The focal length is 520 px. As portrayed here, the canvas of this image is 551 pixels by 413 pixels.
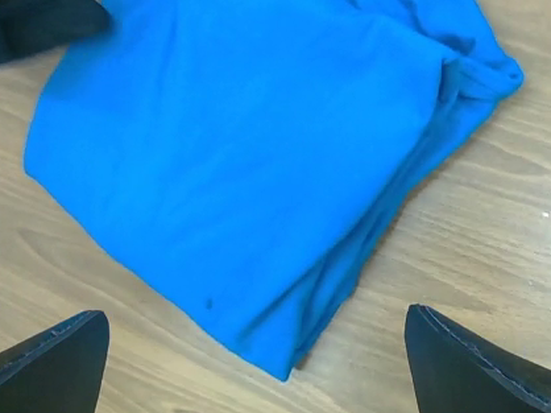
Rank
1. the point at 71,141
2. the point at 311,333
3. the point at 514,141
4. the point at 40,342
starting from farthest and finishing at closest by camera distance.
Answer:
the point at 71,141, the point at 311,333, the point at 514,141, the point at 40,342

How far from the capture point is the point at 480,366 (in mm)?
95

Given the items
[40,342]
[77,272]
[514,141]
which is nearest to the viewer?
[40,342]

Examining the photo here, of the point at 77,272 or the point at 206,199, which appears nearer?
the point at 206,199

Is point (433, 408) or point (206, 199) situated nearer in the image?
point (433, 408)

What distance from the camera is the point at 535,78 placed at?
257mm

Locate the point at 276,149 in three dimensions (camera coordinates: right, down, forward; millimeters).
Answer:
(0, -29, 274)

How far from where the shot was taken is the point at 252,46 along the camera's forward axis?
0.287m

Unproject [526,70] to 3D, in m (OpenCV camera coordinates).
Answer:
(0.122, -0.066, 0.258)

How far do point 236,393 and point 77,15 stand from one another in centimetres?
23.4

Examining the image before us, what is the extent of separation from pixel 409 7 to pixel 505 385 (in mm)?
229

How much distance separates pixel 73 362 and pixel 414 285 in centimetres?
19.6

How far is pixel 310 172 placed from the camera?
0.264 meters

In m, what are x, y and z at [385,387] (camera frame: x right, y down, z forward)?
(0.060, 0.099, 0.277)

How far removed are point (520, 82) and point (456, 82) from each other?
29 mm

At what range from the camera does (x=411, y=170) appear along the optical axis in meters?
0.264

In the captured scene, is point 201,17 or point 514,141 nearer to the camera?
point 514,141

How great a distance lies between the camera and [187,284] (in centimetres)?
28.8

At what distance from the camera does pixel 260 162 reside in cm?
27.6

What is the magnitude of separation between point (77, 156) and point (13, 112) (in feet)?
0.351

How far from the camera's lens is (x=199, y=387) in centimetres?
32.1

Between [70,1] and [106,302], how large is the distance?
186mm

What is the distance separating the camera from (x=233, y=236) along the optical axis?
0.276m
